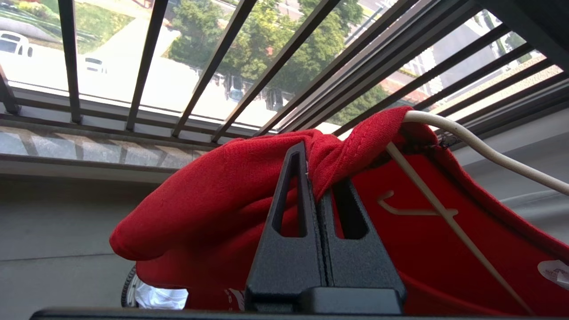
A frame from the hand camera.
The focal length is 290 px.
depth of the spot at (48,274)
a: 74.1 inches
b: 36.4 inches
b
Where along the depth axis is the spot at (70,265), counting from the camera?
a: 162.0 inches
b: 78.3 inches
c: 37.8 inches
c
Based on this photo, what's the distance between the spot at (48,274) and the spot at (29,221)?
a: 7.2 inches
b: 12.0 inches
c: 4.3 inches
a
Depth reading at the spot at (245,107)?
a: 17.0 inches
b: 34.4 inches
b
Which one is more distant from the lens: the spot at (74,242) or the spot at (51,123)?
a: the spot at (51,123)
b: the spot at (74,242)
b
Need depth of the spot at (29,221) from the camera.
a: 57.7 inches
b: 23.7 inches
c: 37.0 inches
c
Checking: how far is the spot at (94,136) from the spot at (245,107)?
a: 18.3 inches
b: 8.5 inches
a
